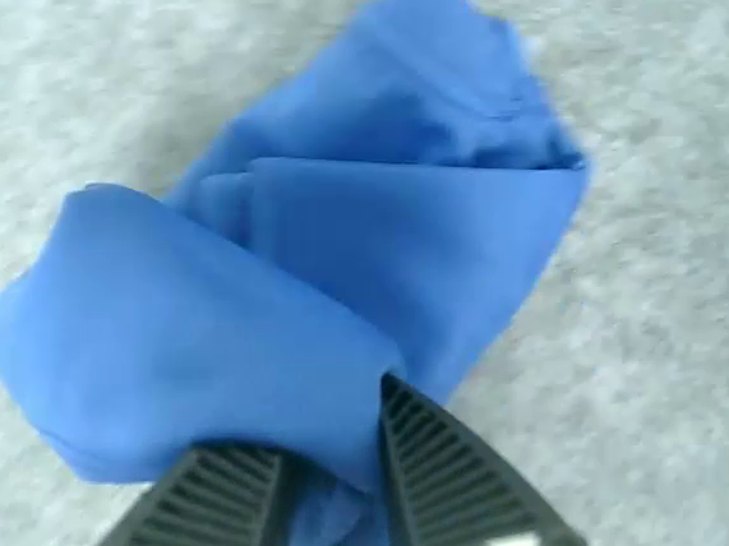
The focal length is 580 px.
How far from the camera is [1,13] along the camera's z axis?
222 millimetres

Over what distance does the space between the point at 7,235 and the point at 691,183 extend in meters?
0.245

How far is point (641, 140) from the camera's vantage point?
197 millimetres

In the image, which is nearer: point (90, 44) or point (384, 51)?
point (384, 51)

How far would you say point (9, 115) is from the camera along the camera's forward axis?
219mm

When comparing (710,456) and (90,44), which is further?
(90,44)

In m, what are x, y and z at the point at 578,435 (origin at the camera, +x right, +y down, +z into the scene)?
(0.073, 0.056, 0.196)

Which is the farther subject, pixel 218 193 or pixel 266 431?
pixel 218 193

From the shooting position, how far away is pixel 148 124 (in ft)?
0.702

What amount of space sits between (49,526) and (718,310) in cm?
24.7

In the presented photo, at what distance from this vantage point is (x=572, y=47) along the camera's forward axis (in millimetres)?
201

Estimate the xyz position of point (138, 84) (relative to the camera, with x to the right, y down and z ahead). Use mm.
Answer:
(-83, -69, 215)

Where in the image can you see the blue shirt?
(390, 231)

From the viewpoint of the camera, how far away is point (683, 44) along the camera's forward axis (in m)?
0.197

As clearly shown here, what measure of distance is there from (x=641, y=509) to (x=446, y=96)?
0.150 metres

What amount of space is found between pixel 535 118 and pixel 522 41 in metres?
0.050

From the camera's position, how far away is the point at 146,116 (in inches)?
8.43

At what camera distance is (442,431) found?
10.6 cm
